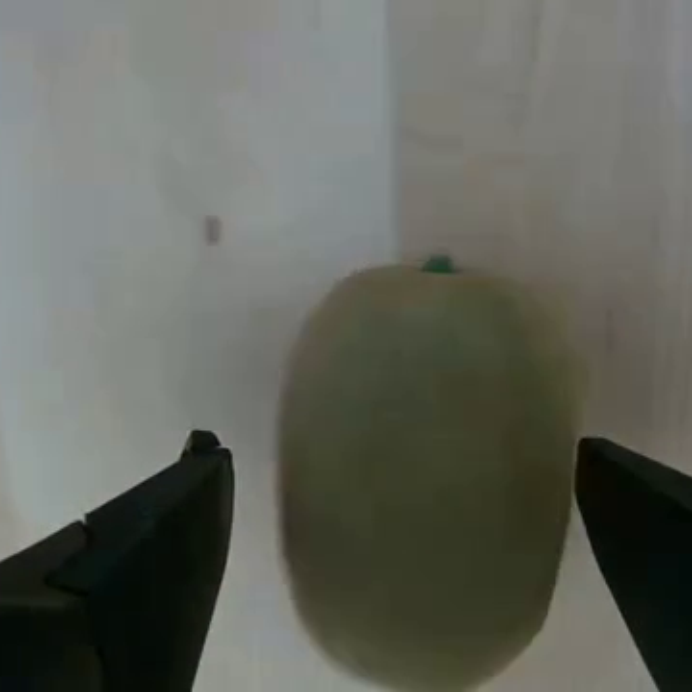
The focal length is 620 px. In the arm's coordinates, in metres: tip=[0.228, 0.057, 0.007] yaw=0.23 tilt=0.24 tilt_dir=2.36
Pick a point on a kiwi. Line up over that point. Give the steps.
Kiwi: at (429, 473)
Going straight down, the gripper lands at: (402, 460)
Offset right in the picture ≈ 0.005 m
Offset up in the picture ≈ 0.002 m
Picture right, in the arm's axes = (cos(yaw), sin(yaw)) = (cos(0.23), sin(0.23)) = (0.974, 0.228)
Picture up, in the arm's axes = (-sin(yaw), cos(yaw)) = (-0.228, 0.974)
Move = offset right * picture right + offset up * picture up = 0.005 * (0.974, 0.228) + 0.002 * (-0.228, 0.974) = (0.004, 0.003) m
Target = tip + move = (0.228, 0.057) + (0.004, 0.003) = (0.232, 0.060) m
Distance to move = sqrt(0.004^2 + 0.003^2) = 0.005 m
Lined up already (within 0.02 m)? 0.005 < 0.02, so yes
